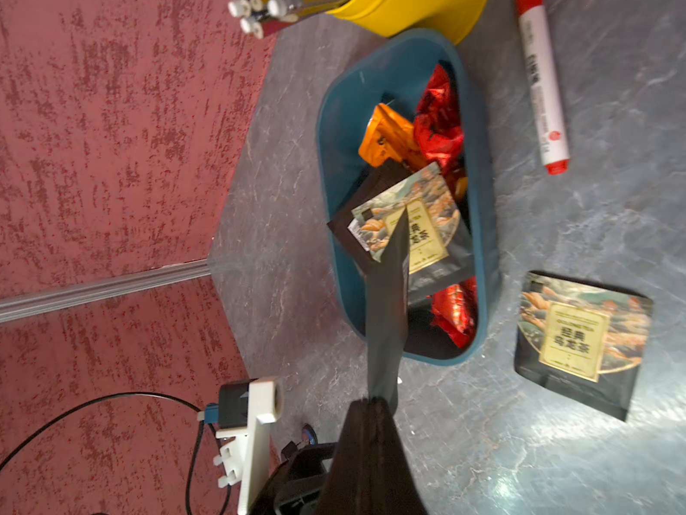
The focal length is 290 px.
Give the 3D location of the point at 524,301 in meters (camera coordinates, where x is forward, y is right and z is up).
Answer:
(0.236, 0.155, -0.034)

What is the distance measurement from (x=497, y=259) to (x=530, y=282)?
1.21 inches

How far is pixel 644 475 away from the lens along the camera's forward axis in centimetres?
19.8

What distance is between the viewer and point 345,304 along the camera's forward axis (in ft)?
1.05

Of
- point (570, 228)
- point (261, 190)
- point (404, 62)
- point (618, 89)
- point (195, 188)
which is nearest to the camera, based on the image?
point (618, 89)

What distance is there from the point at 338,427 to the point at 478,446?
259 mm

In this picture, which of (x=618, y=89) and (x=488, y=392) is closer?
(x=618, y=89)

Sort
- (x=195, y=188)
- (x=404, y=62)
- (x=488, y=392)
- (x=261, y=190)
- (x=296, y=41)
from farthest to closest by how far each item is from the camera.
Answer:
(x=195, y=188) > (x=261, y=190) > (x=296, y=41) > (x=488, y=392) > (x=404, y=62)

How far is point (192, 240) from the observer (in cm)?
79.9

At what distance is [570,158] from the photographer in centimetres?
19.7

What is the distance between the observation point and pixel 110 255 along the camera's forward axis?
70.3 cm

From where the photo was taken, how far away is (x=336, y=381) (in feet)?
1.56

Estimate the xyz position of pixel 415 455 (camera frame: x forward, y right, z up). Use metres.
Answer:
(0.371, 0.094, -0.236)

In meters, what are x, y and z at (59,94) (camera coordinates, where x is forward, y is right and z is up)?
(0.398, -0.361, 0.195)

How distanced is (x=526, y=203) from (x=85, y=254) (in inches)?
32.31

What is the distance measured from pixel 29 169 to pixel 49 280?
1.066ft

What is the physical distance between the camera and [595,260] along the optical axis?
0.647 ft

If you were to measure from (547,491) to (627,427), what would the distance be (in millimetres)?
99

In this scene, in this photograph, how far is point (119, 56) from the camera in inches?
15.42

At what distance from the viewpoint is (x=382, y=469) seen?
2.60 inches

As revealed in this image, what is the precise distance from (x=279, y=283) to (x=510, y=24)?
0.48 metres

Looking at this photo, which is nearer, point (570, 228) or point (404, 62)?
point (570, 228)
